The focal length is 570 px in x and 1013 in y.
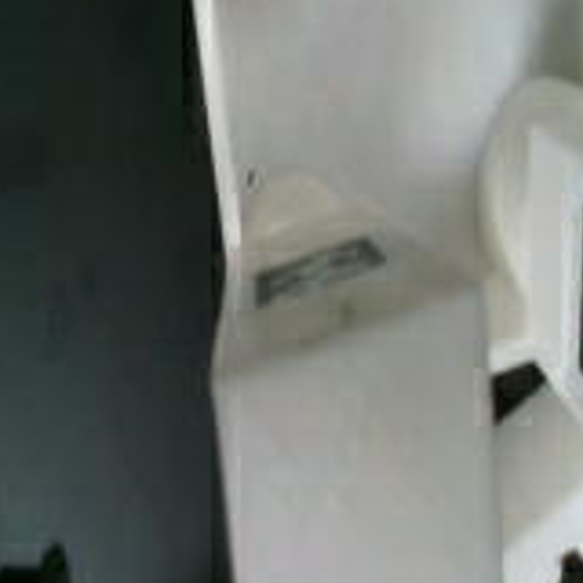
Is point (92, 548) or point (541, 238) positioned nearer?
point (541, 238)

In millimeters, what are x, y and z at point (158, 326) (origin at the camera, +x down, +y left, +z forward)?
(5, 37, 159)

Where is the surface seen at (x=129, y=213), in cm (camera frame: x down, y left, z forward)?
(-1.2, 4.3, 15.3)

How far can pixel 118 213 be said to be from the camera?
0.501 feet

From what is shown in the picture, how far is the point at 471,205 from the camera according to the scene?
161 millimetres

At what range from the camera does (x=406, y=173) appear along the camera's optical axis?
15.7 cm

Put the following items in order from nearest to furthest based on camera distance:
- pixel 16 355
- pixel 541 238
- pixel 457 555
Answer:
pixel 457 555 < pixel 541 238 < pixel 16 355

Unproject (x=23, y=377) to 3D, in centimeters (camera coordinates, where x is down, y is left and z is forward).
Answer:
(1.3, 7.4, 15.8)

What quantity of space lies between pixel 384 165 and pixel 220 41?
4.7 centimetres

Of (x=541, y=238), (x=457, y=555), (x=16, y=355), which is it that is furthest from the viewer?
(x=16, y=355)

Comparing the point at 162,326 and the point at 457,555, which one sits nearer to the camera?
the point at 457,555

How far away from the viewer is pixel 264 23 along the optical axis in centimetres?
14.6

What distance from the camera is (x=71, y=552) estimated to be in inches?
6.63

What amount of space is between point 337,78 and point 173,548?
91mm

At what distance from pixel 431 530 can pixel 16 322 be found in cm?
13.0

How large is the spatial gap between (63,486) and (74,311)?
3.1cm

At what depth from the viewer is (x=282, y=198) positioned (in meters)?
0.15

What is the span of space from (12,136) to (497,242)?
4.99 inches

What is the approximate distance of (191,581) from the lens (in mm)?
174

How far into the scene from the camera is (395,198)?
15.8cm

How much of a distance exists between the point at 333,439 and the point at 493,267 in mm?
112

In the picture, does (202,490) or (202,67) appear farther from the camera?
(202,490)

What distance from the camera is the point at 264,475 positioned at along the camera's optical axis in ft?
0.19
